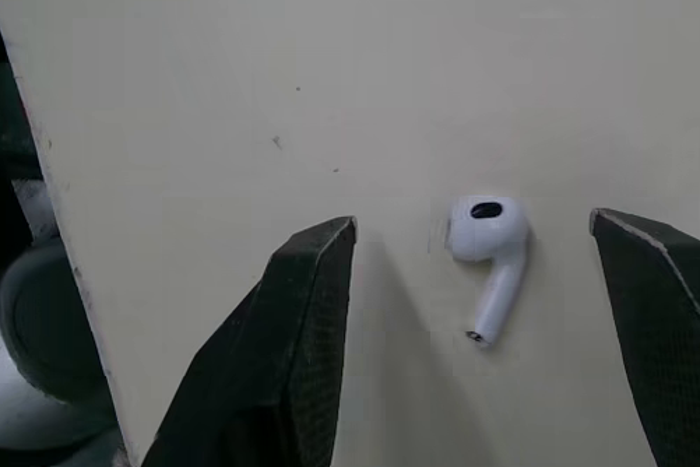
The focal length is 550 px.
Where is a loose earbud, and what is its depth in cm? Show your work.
Location: (484, 243)
Edge pixels: (488, 196), (488, 347)
Apparent size = 347 − 196 = 151 px
Physical size ≈ 3.0 cm
Depth = focal length × physical size / apparent size = 550 × 3.0 / 151 = 10.9 cm
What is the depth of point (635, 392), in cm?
8.4
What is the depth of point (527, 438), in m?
0.104
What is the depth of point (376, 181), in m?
0.118
